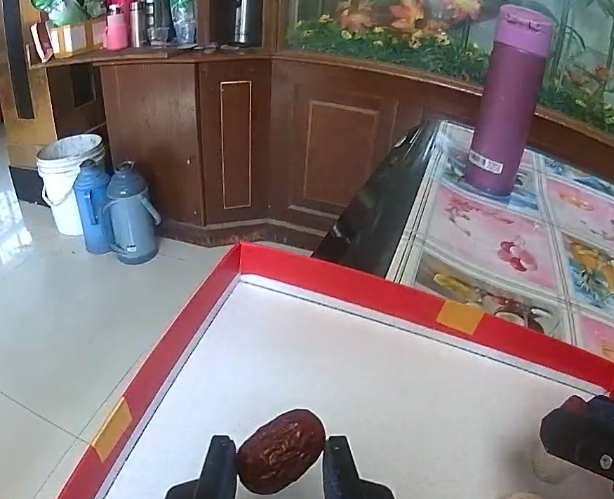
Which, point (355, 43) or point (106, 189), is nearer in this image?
point (355, 43)

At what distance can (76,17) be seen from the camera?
137.1 centimetres

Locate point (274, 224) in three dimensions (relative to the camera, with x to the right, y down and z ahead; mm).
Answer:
(-125, -98, 1658)

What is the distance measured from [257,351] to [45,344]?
1261 mm

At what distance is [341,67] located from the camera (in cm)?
127.9

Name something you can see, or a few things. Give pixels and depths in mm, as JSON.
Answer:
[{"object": "red date", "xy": [280, 449], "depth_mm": 108}, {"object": "red tray", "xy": [424, 300], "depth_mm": 235}]

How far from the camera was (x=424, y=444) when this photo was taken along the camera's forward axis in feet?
0.603

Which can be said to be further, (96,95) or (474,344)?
(96,95)

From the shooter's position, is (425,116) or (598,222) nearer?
(598,222)

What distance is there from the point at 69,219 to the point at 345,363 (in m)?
1.723

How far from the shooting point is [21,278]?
1.429 metres

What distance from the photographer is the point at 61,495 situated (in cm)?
11.4

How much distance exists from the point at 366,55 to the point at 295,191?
21.89 inches

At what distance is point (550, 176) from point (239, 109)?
1.082 meters

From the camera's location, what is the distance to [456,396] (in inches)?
8.31

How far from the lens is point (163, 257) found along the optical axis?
1.580 m

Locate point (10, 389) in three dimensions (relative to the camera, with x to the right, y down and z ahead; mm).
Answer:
(-878, 374, 1009)

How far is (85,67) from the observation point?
5.501ft
